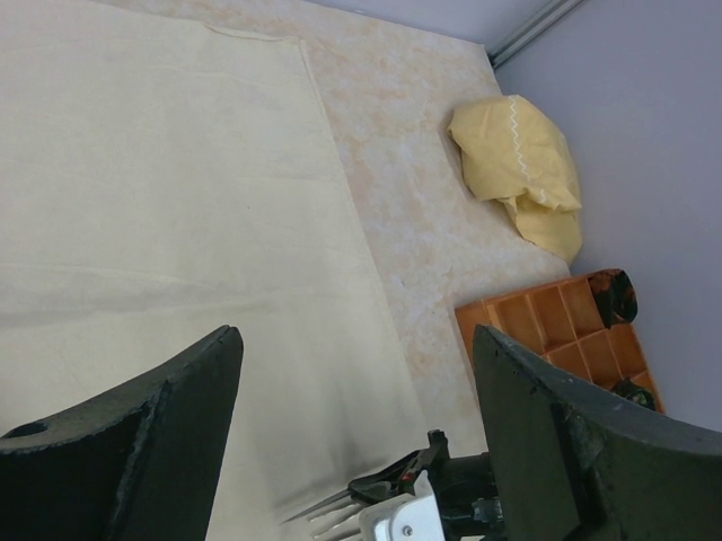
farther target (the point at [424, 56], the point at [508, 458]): The point at [424, 56].
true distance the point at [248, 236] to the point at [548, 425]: 42.8 cm.
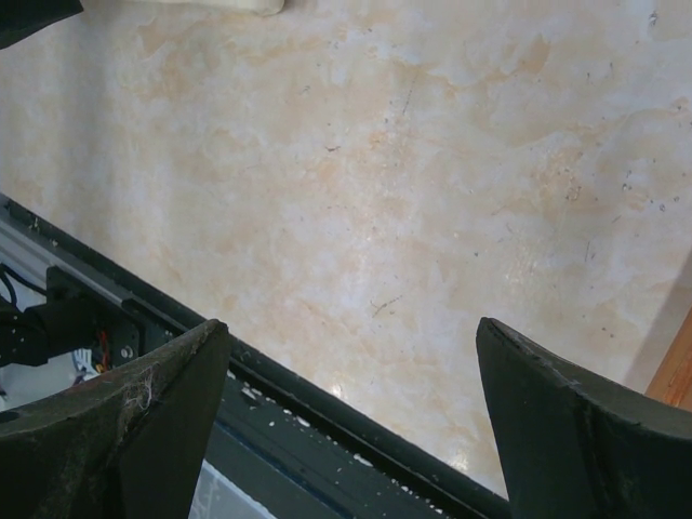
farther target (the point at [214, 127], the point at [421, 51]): The point at [214, 127].
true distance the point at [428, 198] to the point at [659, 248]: 13.6 cm.
